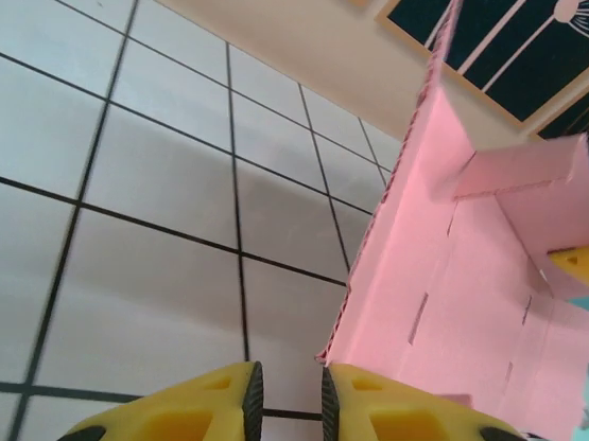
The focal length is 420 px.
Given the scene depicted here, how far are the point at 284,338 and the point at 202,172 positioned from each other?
5.21 inches

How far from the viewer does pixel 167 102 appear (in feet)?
1.08

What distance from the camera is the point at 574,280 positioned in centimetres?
24.2

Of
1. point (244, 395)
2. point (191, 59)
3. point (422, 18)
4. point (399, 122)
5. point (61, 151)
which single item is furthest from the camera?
point (399, 122)

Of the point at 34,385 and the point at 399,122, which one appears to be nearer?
the point at 34,385

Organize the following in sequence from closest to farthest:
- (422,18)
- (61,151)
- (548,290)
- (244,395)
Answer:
(244,395) < (61,151) < (548,290) < (422,18)

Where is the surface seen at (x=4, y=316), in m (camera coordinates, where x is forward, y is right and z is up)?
(0.167, -0.119, -0.039)

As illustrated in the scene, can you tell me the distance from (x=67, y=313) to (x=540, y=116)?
0.72m

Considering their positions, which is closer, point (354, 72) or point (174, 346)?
point (174, 346)

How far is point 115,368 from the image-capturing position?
18.1cm

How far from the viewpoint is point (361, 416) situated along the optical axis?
0.07m

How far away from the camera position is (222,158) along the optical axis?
0.33 metres

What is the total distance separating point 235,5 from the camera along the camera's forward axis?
478 mm

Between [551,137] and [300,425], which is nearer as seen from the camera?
[300,425]

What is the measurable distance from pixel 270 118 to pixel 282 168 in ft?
0.24

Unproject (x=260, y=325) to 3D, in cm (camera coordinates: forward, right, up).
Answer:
(24.5, -2.0, -6.2)

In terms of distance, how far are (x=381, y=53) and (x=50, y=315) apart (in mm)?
501

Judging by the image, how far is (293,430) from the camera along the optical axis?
0.21 m

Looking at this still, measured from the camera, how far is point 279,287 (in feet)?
0.90

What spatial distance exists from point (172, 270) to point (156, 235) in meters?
0.02

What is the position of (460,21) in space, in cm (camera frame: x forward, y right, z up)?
(53.3, 20.8, 25.0)

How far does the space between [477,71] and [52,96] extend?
1.766 feet

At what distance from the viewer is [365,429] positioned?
0.06 m
